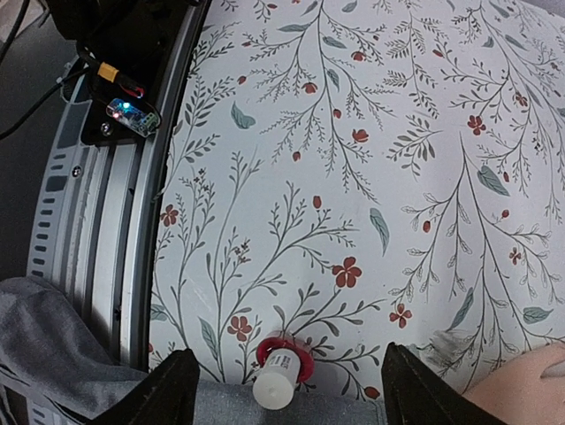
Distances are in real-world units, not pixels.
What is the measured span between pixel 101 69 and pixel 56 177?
117mm

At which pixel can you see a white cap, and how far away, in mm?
[281, 372], 99 mm

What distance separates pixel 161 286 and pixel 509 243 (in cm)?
25.5

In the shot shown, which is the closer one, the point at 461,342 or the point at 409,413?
the point at 409,413

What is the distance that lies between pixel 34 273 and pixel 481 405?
35.7 cm

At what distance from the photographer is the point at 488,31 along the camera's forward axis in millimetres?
234

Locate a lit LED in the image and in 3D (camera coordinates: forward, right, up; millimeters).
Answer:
[125,106], at (202, -121, 82)

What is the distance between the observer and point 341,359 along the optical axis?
6.80 inches

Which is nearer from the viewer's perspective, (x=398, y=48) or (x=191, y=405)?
(x=191, y=405)

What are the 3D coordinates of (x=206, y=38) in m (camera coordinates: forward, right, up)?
(0.251, -0.073, 0.167)

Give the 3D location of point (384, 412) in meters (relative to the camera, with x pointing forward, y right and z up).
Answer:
(0.132, 0.055, -0.107)

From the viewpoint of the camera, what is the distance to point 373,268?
186 mm

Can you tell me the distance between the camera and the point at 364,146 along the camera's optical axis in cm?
20.8

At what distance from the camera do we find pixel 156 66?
0.23 m

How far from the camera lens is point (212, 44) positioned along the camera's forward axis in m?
0.25

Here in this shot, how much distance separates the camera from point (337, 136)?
0.21m

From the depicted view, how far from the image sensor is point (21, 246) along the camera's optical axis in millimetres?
210

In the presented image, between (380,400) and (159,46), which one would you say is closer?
(380,400)

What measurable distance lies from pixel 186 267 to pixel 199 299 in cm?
2.4
